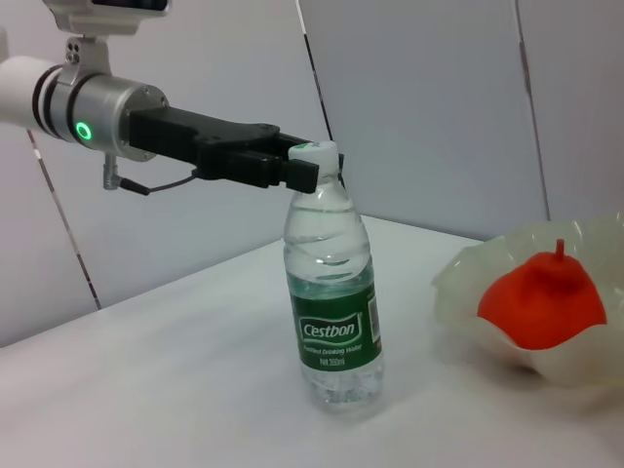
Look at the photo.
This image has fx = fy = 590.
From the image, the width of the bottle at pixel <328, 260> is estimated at 5.9 centimeters.
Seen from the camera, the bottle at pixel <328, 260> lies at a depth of 38.7 centimeters.
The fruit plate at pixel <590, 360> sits 36.0 centimeters from the camera.
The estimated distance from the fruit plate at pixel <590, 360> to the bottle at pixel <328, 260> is 17.1 centimeters.
